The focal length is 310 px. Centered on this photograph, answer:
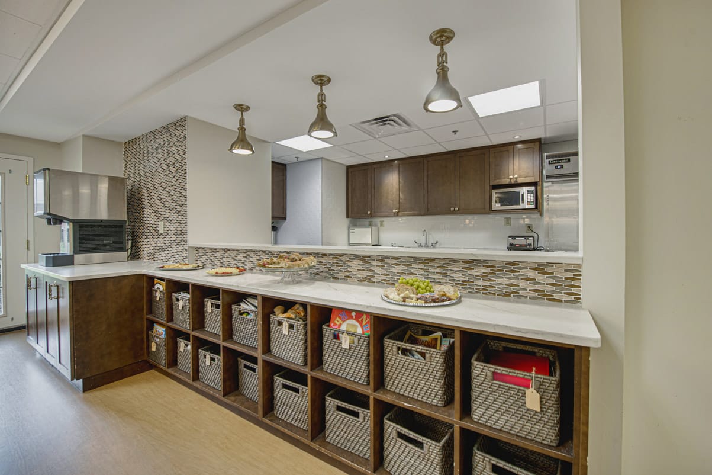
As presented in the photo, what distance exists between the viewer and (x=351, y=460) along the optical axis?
1.52 m

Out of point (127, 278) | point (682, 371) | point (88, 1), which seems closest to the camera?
point (682, 371)

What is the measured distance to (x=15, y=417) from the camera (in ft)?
6.71

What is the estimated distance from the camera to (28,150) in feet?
12.8

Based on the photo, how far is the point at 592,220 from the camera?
1253 millimetres

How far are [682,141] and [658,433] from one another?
3.81 feet

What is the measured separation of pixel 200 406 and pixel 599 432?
2305mm

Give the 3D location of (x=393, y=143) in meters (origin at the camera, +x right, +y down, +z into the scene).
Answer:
(0.49, -1.23, 4.06)

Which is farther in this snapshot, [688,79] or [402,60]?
[402,60]

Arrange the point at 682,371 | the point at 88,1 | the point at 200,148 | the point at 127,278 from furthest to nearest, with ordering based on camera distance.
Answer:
1. the point at 200,148
2. the point at 127,278
3. the point at 88,1
4. the point at 682,371

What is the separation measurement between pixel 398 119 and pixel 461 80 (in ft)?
3.11

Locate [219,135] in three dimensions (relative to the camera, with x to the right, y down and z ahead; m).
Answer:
(-1.49, -1.12, 3.38)

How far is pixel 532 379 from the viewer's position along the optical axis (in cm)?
112

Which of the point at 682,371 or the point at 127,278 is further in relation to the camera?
the point at 127,278

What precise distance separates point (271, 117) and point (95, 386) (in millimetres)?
2735

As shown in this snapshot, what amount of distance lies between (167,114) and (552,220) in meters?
4.38

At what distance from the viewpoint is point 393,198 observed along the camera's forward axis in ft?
16.4

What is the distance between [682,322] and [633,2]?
1.33 m

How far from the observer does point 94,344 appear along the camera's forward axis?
2.45 meters

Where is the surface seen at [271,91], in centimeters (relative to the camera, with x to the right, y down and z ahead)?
(-68, -118, 250)

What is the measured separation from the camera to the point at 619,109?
1223mm

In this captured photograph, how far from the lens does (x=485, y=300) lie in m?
1.53

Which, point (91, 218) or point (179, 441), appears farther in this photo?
point (91, 218)
